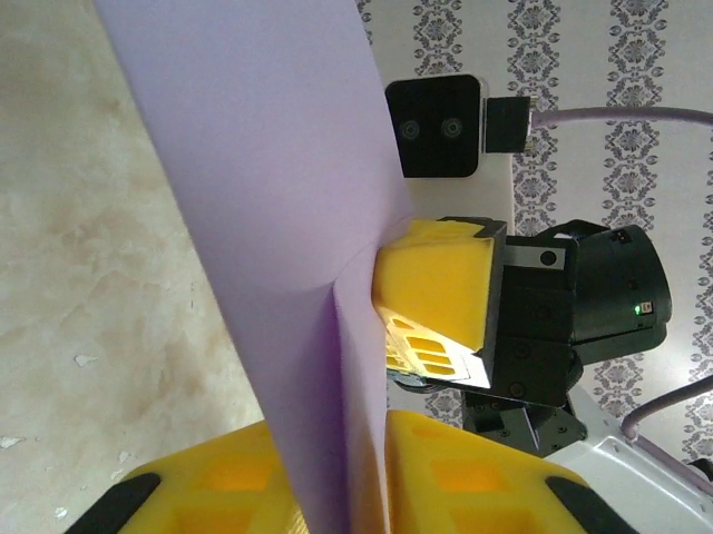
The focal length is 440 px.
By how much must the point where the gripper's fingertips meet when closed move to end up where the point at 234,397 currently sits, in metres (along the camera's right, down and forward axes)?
(-0.111, 0.088, 0.327)

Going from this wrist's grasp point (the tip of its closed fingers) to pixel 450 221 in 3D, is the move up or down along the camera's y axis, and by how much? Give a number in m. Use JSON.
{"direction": "up", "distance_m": 0.052}

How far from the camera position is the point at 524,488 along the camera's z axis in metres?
0.061

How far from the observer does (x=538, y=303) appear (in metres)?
0.171

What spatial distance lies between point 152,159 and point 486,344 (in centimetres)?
27.2

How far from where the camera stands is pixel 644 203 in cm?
61.0

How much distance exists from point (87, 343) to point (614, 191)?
2.171 feet

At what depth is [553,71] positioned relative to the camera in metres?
0.621

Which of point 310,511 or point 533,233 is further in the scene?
point 533,233

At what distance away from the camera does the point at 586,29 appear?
60.4 cm

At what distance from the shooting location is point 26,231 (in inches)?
8.26

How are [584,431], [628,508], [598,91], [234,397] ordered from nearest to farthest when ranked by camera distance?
[584,431] → [628,508] → [234,397] → [598,91]

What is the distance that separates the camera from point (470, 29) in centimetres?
63.4

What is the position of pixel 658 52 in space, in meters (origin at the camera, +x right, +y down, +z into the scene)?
(0.420, -0.296, 0.588)

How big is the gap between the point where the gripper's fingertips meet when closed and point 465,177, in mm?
128

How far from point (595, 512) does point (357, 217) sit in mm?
69

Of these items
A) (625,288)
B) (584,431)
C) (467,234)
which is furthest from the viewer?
(584,431)

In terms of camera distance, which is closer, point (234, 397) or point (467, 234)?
point (467, 234)

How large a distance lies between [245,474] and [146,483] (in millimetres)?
16

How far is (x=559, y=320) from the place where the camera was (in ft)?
0.549

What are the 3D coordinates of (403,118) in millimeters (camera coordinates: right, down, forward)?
(24, -66, 188)

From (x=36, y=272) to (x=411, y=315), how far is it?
0.651 ft

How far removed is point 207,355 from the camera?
0.375 m

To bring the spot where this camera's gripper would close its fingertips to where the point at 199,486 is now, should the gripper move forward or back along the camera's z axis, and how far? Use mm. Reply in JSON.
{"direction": "back", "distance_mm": 31}

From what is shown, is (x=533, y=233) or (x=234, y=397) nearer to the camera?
(x=234, y=397)

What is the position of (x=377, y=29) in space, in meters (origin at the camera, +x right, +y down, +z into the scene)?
(0.042, -0.366, 0.659)

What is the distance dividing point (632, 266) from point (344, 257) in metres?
0.193
